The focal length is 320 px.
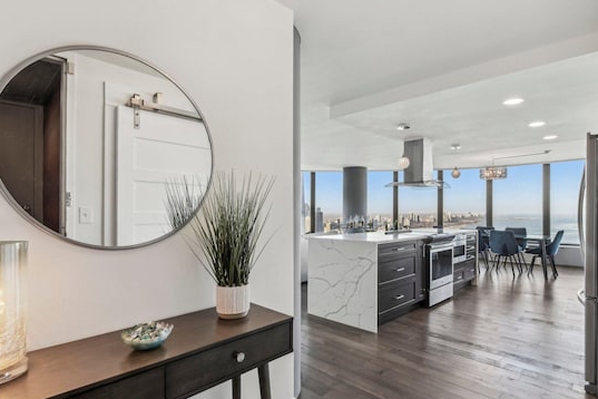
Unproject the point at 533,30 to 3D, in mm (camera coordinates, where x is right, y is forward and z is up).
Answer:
(1663, 2188, 1191)

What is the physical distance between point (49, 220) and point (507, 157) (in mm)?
7793

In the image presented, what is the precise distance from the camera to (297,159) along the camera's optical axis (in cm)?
227

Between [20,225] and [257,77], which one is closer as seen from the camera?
[20,225]

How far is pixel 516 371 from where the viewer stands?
241 cm

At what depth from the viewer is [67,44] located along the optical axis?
1.29 meters

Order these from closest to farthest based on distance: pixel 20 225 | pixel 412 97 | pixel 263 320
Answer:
1. pixel 20 225
2. pixel 263 320
3. pixel 412 97

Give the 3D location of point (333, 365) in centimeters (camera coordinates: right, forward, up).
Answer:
(29, 261, -137)

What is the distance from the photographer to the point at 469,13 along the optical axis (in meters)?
2.03

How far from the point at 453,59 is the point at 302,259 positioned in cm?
356

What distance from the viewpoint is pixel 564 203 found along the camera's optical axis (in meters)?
7.14

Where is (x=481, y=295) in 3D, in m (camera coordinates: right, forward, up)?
(2.74, 4.62, -1.45)

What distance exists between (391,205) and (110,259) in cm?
884

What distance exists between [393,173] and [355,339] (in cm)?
731

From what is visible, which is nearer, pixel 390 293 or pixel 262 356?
pixel 262 356

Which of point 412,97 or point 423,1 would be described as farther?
point 412,97

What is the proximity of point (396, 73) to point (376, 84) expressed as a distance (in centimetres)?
28

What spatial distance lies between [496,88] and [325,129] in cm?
233

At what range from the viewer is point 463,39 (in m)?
2.33

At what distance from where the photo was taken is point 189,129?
5.31 ft

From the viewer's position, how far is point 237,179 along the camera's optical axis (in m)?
1.81

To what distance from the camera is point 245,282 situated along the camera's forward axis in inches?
59.7

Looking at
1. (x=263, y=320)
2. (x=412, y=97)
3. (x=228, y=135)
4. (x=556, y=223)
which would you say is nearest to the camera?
(x=263, y=320)
